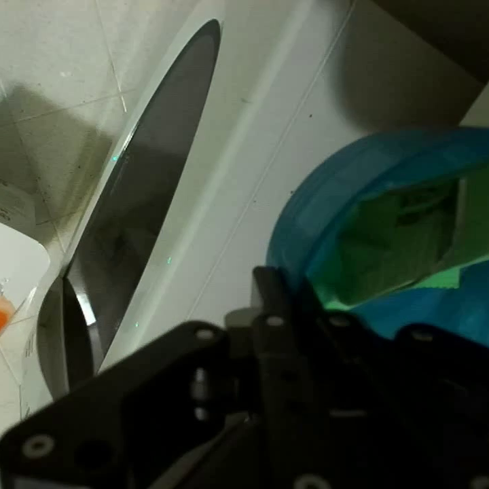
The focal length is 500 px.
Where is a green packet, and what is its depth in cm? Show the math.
Location: (441, 225)
Endpoints: (449, 176), (478, 262)
Apparent size = √((478 - 449)² + (262 - 176)²) = 91 px
Real size ≈ 2.7 cm
Depth = focal length · real size / apparent size = 500 · 2.7 / 91 = 14.8 cm
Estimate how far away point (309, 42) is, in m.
0.275
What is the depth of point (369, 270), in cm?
15.3
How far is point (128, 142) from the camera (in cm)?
47.1
